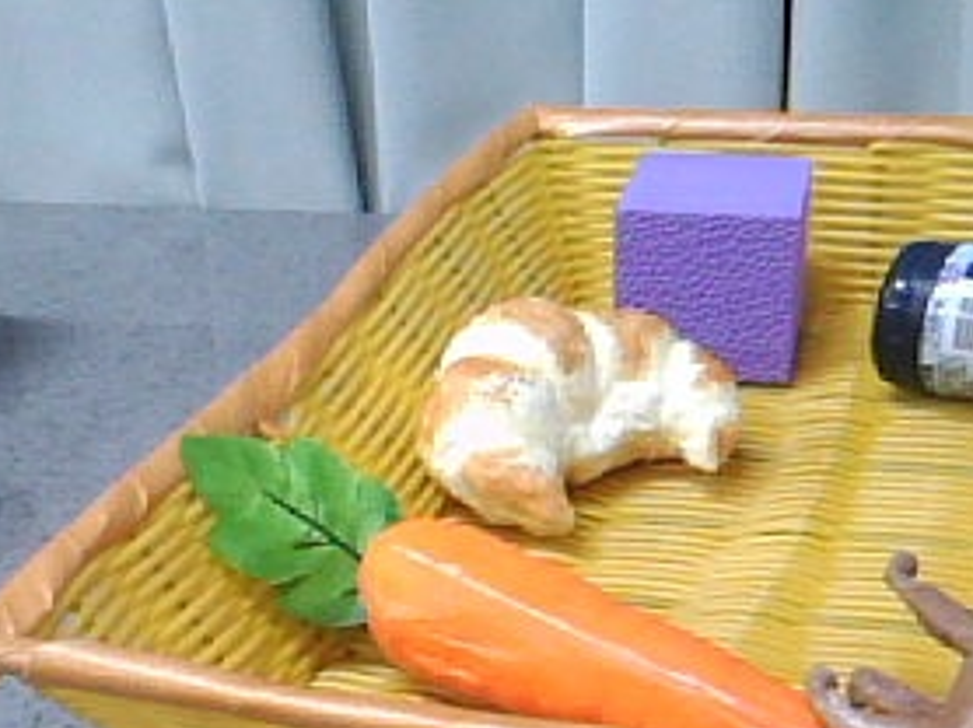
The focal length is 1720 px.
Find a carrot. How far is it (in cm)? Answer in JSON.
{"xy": [477, 617], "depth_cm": 40.9}
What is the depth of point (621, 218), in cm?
56.0
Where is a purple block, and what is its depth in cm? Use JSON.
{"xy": [708, 243], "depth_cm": 55.7}
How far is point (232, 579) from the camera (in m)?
0.437
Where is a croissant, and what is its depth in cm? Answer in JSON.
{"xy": [554, 393], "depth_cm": 51.1}
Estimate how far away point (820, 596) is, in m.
0.476
